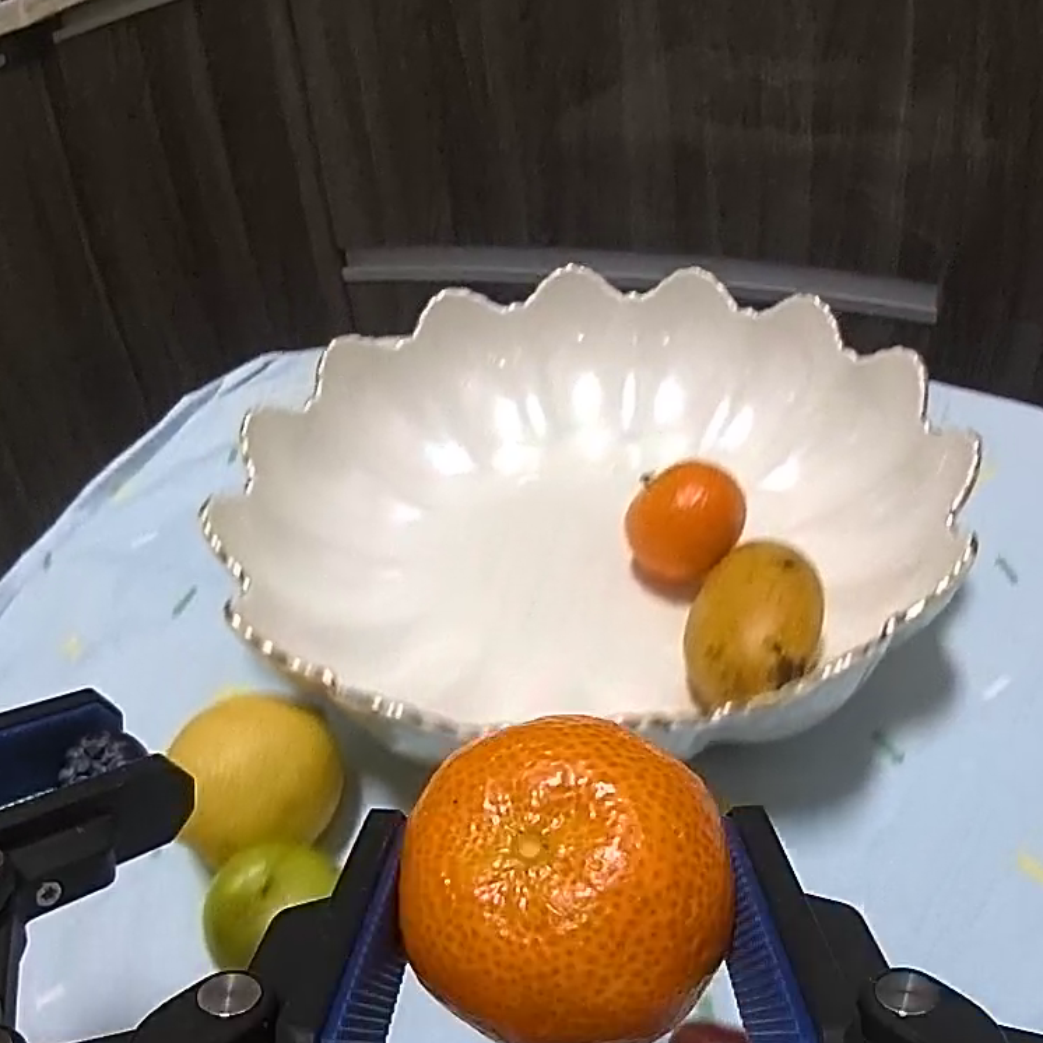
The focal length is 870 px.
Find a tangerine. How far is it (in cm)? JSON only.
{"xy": [562, 880], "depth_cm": 9.4}
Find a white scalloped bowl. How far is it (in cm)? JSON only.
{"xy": [422, 545], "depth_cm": 36.5}
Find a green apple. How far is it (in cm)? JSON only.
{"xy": [283, 874], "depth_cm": 21.3}
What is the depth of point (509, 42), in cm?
61.6
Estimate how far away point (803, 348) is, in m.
0.37
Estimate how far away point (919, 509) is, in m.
0.29
